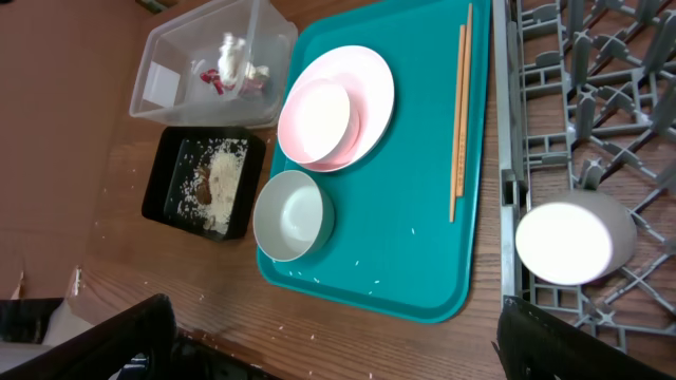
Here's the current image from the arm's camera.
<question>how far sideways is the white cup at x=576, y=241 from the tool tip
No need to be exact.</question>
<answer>Roughly 16 cm right.</answer>
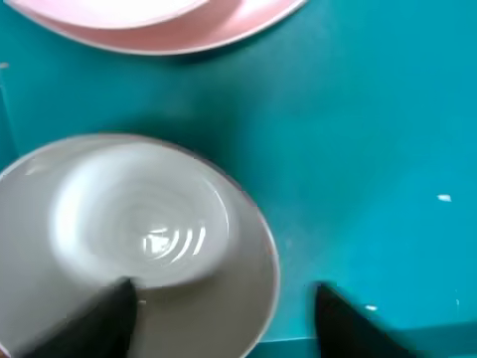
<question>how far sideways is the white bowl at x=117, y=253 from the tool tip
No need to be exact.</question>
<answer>Roughly 6 cm left.</answer>
